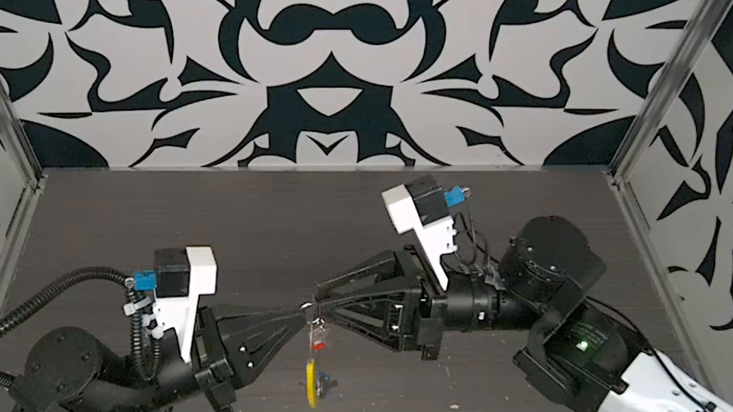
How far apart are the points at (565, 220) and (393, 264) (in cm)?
14.7
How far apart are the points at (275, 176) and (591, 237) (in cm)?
80.7
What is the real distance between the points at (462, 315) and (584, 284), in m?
0.105
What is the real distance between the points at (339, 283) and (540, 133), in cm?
82.3
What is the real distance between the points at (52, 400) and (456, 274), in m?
0.339
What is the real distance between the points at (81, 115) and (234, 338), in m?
0.818
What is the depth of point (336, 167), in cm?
126.5
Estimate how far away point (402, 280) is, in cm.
52.1
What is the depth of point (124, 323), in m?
0.483
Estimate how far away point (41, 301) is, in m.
0.413
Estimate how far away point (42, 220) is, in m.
1.198
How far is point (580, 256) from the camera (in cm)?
48.5
